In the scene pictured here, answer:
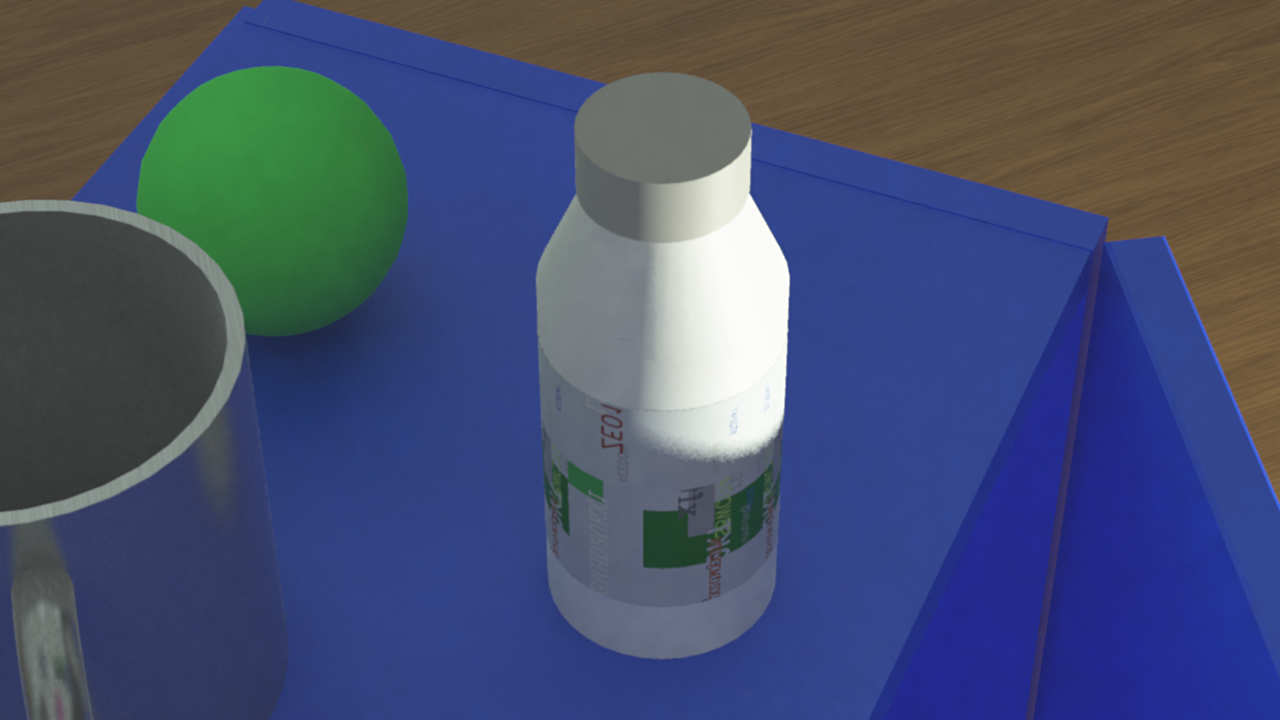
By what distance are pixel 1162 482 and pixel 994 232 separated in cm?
6.9

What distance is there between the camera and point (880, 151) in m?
1.553

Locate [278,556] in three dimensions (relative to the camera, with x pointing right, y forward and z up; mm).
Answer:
(-72, 550, -39)

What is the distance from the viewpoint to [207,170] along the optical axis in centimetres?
55.8

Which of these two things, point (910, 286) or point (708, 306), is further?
point (910, 286)

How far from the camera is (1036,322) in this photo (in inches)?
23.55

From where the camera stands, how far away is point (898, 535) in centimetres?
55.3

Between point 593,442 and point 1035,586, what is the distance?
229 millimetres

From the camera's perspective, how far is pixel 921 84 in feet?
5.239

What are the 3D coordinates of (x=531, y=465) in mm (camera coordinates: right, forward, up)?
(-22, 568, -22)

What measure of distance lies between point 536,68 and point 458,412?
11.7cm

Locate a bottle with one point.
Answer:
[662,374]

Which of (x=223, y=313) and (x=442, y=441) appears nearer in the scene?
(x=223, y=313)

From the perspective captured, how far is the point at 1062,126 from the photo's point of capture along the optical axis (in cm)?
156.9

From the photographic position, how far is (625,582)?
1.696 feet

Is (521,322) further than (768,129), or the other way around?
(768,129)

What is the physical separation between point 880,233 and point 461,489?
0.119m

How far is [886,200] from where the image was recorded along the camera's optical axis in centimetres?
62.8
